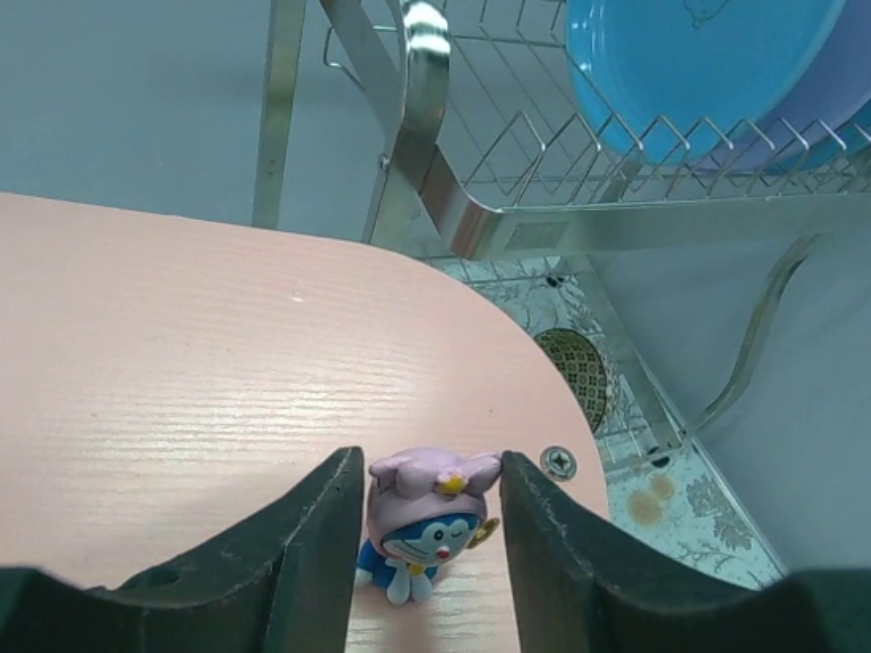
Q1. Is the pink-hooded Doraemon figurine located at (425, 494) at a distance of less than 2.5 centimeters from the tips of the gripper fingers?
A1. yes

